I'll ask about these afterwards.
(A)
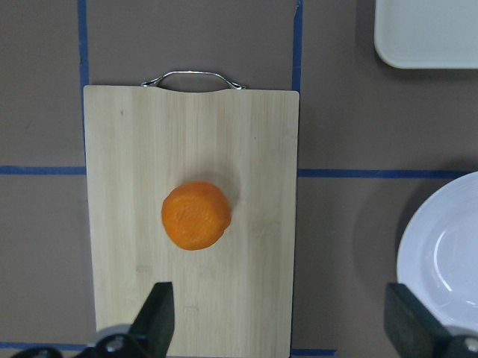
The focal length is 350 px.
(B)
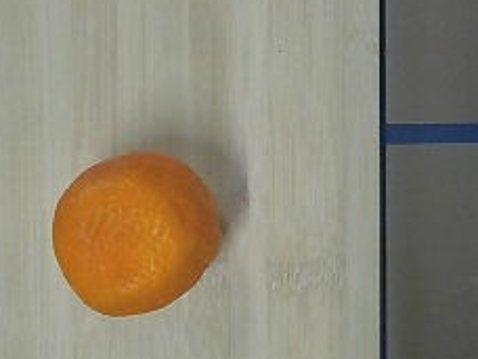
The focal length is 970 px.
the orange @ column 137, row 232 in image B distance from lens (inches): 16
